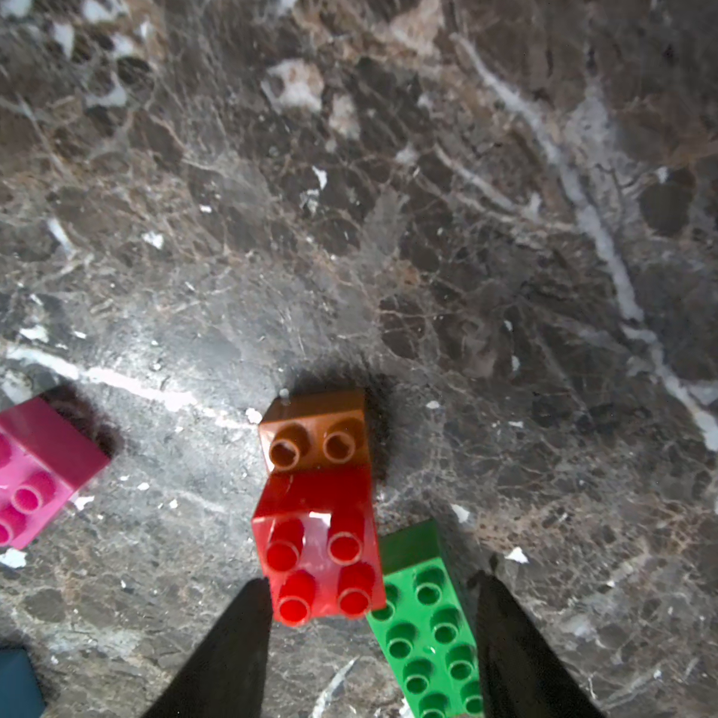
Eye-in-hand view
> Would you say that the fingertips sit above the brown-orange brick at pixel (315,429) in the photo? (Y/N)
N.
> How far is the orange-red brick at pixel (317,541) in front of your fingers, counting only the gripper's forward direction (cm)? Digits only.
1.4
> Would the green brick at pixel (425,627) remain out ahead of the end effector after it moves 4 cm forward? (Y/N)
N.
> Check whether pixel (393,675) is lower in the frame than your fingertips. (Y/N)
Y.
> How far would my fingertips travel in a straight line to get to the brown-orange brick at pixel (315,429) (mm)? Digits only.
44
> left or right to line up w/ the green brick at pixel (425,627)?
right
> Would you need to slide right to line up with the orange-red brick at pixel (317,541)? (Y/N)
N.
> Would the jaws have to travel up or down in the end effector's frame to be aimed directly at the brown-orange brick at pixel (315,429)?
up
